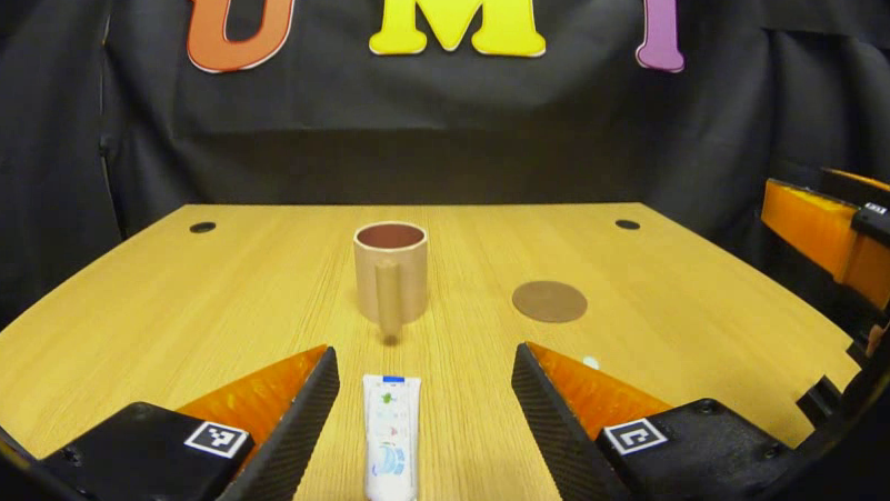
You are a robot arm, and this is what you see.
Getting the round coaster at (548, 302) to the white toothpaste tube means moving it which way on screen, right or left? Answer: left
The round coaster at (548, 302) doesn't move. Which way, right or left, does the beige cup need to travel in the image to reach it? Answer: right
Vertically in the image, from the white toothpaste tube to the beige cup: up or down? Answer: up
